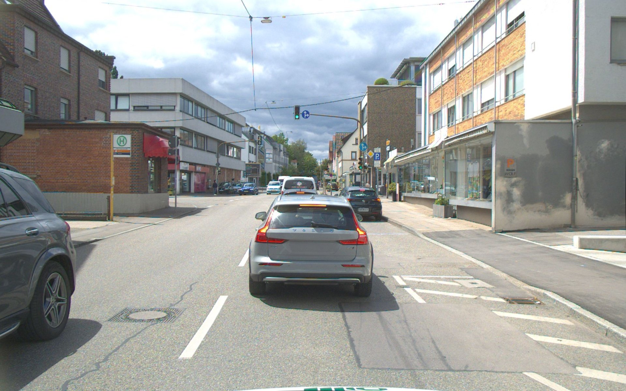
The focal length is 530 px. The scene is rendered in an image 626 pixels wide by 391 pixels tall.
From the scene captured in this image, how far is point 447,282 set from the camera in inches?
368

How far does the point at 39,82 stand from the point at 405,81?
36.6m

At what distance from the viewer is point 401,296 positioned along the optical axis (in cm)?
801

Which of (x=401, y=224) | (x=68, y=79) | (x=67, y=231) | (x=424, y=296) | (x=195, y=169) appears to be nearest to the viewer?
(x=67, y=231)

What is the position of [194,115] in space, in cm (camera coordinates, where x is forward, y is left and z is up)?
(6442, 1514, 900)

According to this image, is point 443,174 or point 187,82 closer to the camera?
point 443,174

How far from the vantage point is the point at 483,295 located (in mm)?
8265

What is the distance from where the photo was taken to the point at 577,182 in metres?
16.7

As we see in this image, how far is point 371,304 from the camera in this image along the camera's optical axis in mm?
7403

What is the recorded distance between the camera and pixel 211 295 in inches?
306

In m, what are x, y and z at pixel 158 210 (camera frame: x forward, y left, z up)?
(27.97, 8.47, -0.92)

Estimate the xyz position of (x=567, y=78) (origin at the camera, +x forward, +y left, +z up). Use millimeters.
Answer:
(17501, -8298, 3610)

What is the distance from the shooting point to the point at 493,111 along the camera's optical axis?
24.9 meters

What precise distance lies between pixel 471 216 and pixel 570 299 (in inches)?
530

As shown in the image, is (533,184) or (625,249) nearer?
(625,249)

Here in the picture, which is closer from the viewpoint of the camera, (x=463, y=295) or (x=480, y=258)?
(x=463, y=295)

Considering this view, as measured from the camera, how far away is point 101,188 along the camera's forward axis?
2561cm

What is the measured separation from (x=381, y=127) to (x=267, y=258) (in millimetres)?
48825

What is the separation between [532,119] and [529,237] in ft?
12.7

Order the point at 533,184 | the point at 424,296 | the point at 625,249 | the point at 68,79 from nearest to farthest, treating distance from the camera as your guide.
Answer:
the point at 424,296
the point at 625,249
the point at 533,184
the point at 68,79

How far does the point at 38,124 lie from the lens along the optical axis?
26004 mm

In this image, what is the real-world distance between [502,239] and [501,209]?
6.90ft

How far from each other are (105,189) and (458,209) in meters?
16.7
